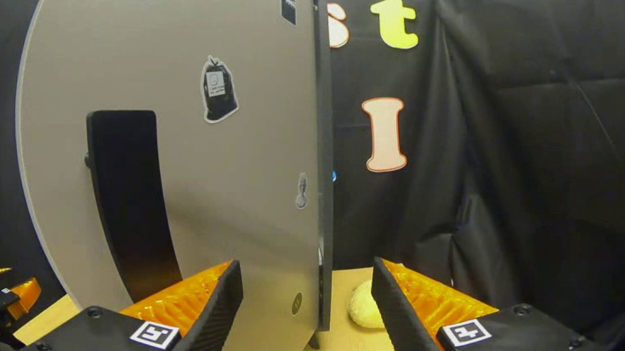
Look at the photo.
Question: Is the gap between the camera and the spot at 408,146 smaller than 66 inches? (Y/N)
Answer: Y

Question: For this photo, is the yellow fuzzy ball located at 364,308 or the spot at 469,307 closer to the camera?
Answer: the spot at 469,307

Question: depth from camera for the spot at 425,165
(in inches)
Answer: 38.8 inches

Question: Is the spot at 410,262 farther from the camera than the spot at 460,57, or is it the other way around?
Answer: the spot at 410,262

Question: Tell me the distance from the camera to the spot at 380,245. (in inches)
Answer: 40.1 inches

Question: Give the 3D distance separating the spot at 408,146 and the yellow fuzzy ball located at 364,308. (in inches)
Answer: 26.0 inches

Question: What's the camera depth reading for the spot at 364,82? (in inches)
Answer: 35.8 inches

